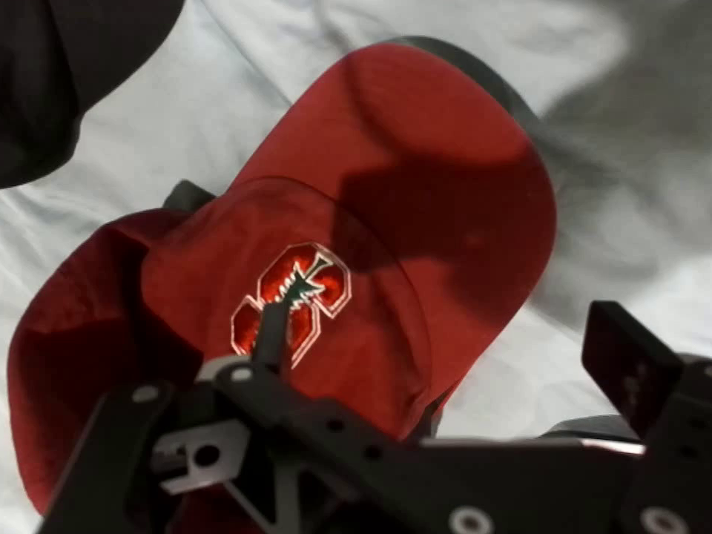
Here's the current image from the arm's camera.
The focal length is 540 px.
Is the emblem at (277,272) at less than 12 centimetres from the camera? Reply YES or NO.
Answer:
NO
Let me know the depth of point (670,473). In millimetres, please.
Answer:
80 millimetres
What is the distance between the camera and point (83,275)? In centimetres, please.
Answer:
22.3 centimetres
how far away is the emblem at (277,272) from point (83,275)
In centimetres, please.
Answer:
8.1 centimetres
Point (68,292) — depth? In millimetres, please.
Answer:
217 millimetres
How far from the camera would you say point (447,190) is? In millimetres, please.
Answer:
218 millimetres
